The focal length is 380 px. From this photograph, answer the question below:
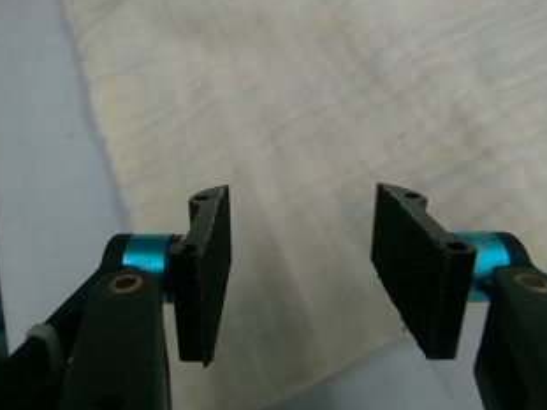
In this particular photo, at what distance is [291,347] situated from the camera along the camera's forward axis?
0.109 meters

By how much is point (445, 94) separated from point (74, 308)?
0.139 meters

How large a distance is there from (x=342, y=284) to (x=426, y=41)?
10.8cm

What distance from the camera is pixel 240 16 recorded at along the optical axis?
6.86 inches

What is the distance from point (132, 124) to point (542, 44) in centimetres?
16.4

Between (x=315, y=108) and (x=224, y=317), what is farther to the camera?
(x=315, y=108)

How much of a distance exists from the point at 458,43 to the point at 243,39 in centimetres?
8.9

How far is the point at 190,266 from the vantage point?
0.069 metres

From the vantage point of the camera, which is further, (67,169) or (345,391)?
(67,169)

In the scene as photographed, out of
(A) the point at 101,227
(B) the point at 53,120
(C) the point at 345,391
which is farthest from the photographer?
(B) the point at 53,120

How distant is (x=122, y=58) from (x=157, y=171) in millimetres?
66

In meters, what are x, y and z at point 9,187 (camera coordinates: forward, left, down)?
(0.145, 0.103, -0.007)

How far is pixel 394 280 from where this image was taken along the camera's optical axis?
0.278ft

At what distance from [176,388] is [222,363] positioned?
14 mm

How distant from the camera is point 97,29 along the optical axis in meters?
0.182

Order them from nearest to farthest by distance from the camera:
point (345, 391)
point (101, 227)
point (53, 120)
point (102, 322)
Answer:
point (102, 322), point (345, 391), point (101, 227), point (53, 120)

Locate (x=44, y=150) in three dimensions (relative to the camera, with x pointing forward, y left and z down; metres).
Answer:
(0.151, 0.093, -0.022)

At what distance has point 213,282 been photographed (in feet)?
0.262

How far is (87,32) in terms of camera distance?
182 millimetres

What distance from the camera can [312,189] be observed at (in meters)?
0.131

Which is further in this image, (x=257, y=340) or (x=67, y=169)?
(x=67, y=169)

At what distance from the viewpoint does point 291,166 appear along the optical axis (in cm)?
13.6

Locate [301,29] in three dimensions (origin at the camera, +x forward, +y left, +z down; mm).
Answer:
(167, -12, -77)
